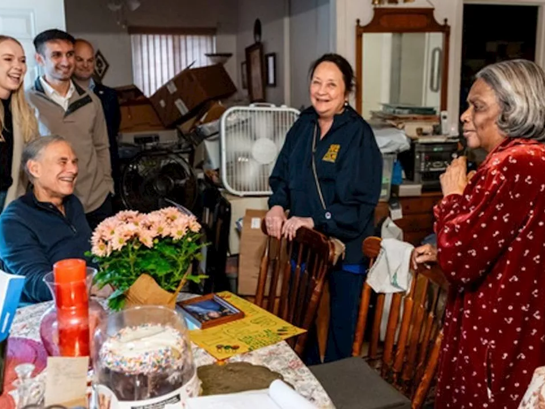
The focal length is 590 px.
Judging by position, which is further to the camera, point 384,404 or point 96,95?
point 96,95

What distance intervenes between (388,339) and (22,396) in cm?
93

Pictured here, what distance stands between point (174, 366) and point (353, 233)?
1.31 m

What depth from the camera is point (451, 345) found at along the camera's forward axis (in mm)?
1560

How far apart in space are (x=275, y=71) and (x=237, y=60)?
167cm

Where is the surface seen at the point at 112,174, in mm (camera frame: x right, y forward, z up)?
(-949, 3515, 177)

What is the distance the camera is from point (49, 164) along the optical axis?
6.30ft

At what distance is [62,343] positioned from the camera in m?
1.25

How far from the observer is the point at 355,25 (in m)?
3.83

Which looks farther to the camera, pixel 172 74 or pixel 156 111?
pixel 172 74

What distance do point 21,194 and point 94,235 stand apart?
42.9 inches

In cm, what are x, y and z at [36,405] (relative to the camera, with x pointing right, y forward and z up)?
(-41, 103, -35)

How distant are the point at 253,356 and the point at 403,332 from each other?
0.42 m

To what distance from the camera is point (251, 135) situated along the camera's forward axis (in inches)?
124

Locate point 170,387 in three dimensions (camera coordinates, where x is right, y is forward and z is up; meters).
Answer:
(-0.18, 1.03, -0.32)

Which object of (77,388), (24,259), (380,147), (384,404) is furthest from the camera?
(380,147)

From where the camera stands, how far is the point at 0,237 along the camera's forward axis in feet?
6.08

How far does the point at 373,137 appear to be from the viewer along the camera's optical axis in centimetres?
230

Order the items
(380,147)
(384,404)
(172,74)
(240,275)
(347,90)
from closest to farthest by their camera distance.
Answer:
(384,404) < (347,90) < (240,275) < (380,147) < (172,74)

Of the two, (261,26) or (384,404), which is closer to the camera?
(384,404)

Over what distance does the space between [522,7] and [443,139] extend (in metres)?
1.80

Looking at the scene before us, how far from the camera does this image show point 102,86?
3576 mm

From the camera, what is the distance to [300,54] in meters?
4.89
